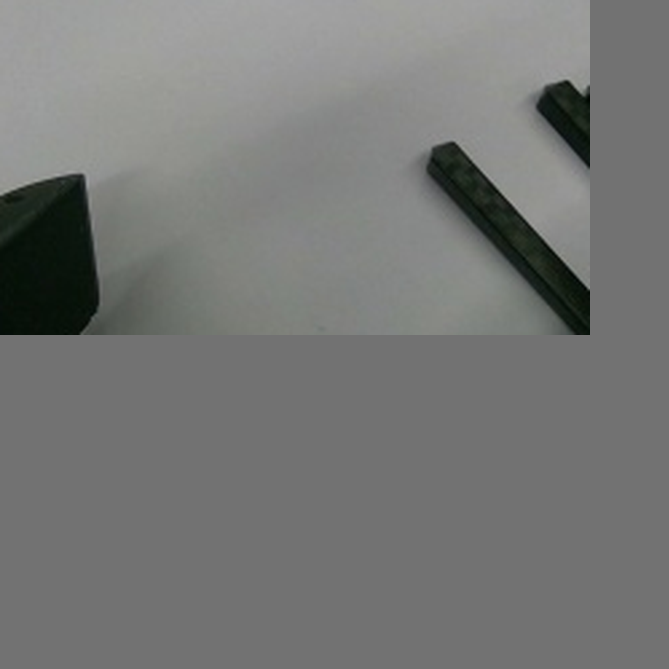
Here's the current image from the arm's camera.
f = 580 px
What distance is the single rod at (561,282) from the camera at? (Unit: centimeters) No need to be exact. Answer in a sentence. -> It's roughly 10 cm from the lens.
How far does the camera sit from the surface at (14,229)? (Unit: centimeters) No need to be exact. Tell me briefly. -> About 7 cm from the camera.
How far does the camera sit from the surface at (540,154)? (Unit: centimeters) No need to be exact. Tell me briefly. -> Looks like 11 cm.
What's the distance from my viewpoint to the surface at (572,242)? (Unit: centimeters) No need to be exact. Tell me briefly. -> Somewhere near 11 cm.
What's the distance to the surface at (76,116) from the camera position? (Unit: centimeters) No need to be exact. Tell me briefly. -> 12 cm, roughly.
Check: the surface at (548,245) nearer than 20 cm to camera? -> yes
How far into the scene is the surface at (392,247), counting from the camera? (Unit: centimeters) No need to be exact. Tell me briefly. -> Roughly 11 cm from the viewpoint.
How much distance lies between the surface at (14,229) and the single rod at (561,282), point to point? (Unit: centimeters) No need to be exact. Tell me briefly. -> Around 9 cm.
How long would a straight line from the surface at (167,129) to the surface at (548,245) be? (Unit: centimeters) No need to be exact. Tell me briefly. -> Looks like 7 cm.
